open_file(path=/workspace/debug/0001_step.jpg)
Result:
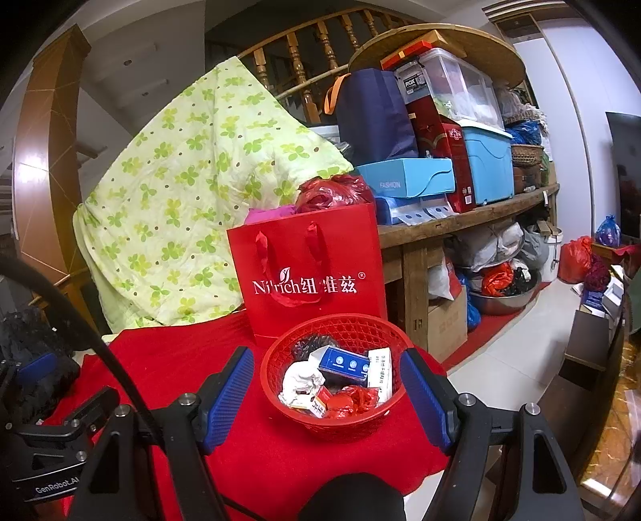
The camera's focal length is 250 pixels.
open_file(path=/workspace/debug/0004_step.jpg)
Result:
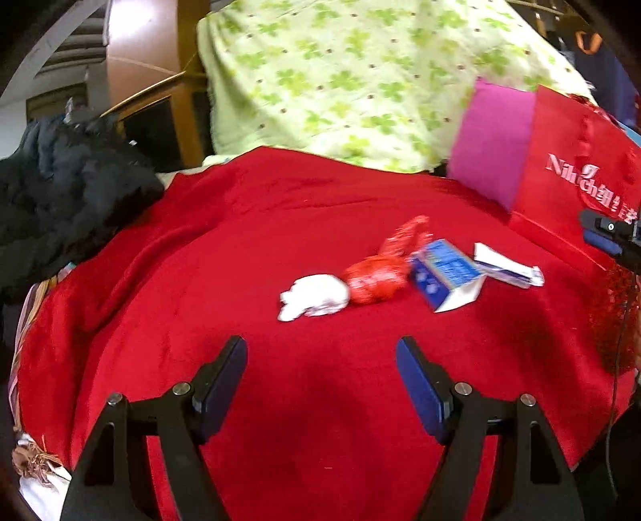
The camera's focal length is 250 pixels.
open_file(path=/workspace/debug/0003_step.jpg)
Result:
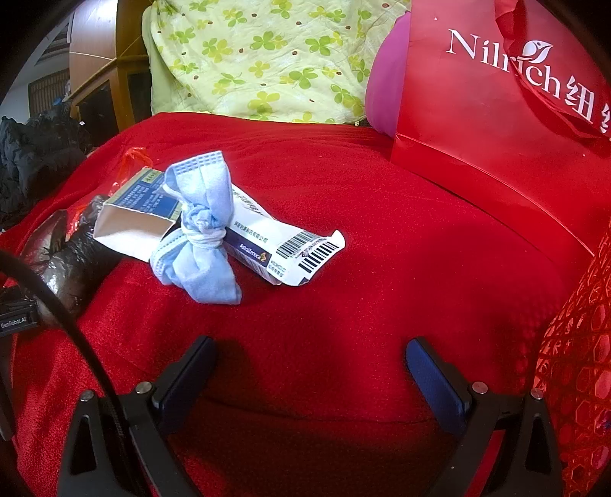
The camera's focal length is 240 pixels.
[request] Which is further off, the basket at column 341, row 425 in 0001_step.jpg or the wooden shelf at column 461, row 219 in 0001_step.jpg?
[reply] The wooden shelf is further away.
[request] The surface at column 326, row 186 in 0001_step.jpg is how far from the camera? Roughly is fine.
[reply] Close to 0.60 m.
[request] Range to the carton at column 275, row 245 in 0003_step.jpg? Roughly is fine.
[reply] 0.11 m, roughly.
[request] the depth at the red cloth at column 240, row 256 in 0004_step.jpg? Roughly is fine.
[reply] 0.40 m or so.
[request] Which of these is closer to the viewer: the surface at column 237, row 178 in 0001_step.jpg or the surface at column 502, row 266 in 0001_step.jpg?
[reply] The surface at column 237, row 178 in 0001_step.jpg is closer to the camera.
